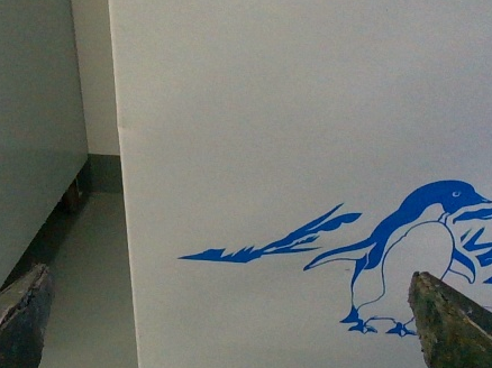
Which way is the fridge at (303,83), left or right of the gripper jaws?
[a] right [b] left
a
What distance along the pointing axis separates the jaws from the fridge at (303,83)?
[a] 16.0 cm [b] 70.5 cm [c] 33.6 cm [d] 148.0 cm
a
